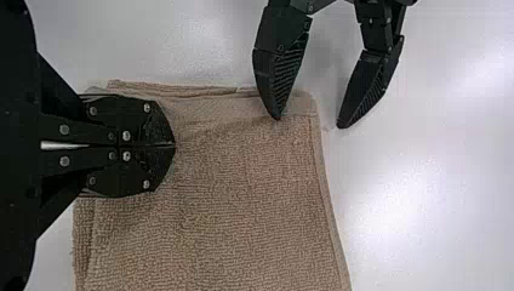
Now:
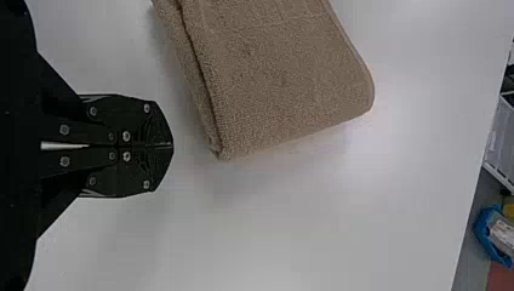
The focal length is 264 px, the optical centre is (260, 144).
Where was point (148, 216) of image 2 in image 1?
out of view
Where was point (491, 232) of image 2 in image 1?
out of view
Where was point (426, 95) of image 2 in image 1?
[445, 277]
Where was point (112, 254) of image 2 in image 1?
out of view
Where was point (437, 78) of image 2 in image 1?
[466, 254]
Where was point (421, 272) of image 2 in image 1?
out of view
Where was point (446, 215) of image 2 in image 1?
out of view
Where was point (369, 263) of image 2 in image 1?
out of view
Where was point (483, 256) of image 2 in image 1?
out of view
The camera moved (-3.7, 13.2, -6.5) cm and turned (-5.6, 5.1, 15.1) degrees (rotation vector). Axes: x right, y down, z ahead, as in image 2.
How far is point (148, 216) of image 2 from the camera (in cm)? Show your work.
In image 1: out of view, so can't triangulate
Depth by eye ≈ 21.9 cm
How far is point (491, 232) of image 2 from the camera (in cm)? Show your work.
In image 1: out of view, so can't triangulate
Depth by eye ≈ 157.3 cm
